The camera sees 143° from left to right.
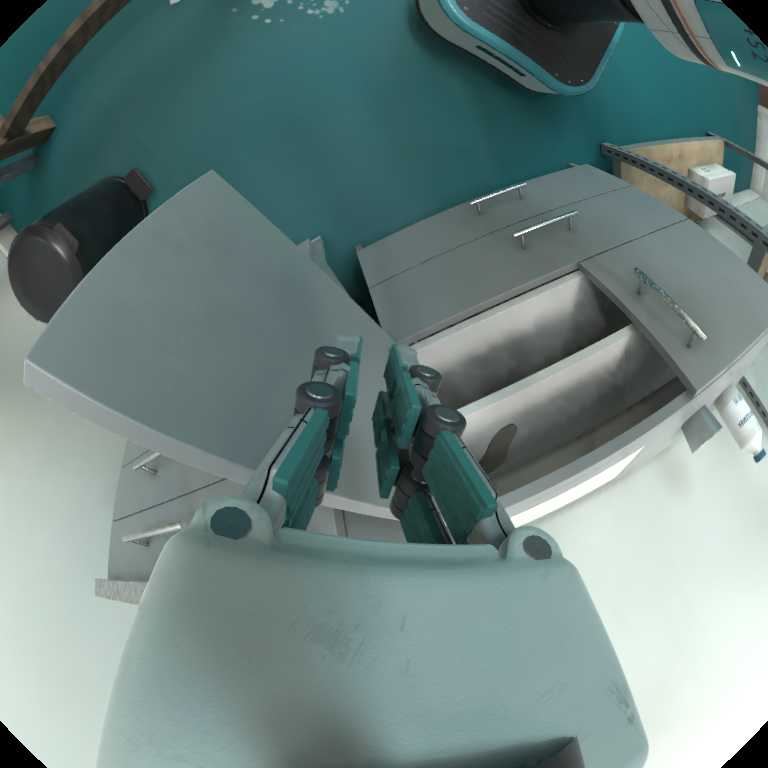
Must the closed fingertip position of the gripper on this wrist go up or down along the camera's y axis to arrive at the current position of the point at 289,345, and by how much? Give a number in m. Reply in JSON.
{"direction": "up", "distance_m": 0.037}

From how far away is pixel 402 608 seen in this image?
38 mm

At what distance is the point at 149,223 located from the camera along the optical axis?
14.1 centimetres

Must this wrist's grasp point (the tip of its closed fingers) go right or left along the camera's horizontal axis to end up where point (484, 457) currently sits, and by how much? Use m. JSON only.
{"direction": "right", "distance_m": 0.210}

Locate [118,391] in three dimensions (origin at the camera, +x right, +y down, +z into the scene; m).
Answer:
(-0.108, 0.003, 0.092)

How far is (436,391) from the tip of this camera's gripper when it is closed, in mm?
36

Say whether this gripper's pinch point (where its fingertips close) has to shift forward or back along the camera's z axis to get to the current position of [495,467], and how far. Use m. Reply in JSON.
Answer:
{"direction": "forward", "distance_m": 0.506}

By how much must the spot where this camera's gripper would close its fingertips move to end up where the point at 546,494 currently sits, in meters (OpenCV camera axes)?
(0.227, 0.142, 0.208)

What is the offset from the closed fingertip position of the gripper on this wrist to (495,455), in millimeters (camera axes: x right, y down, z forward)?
(237, 140, 446)

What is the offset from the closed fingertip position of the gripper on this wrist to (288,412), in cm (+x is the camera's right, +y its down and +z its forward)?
(-5.3, 1.1, 3.9)

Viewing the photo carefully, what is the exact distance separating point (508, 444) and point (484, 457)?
56 mm

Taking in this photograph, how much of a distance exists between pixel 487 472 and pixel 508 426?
0.213 m

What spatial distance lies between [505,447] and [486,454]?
0.042 meters

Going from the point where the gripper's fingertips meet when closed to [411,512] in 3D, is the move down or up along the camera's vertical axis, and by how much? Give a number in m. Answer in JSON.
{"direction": "down", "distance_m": 0.040}

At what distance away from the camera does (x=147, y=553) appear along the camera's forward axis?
13.54 inches

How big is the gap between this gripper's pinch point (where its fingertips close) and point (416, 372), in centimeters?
3.3

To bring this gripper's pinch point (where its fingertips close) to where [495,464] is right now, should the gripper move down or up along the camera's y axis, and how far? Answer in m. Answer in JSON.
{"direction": "down", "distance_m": 0.172}

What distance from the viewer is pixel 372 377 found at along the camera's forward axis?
13.67 inches

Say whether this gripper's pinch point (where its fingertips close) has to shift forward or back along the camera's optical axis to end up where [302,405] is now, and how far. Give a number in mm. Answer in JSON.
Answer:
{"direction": "back", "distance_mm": 60}

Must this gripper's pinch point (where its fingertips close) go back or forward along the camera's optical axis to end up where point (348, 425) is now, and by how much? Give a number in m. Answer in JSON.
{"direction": "back", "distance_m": 0.043}
